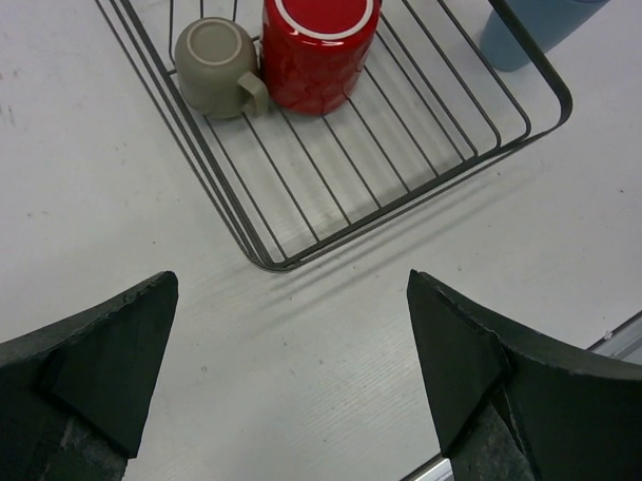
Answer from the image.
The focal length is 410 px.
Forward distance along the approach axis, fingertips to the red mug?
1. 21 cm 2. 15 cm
1. 21 cm
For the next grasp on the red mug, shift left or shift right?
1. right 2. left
1. right
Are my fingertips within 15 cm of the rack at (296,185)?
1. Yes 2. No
2. No
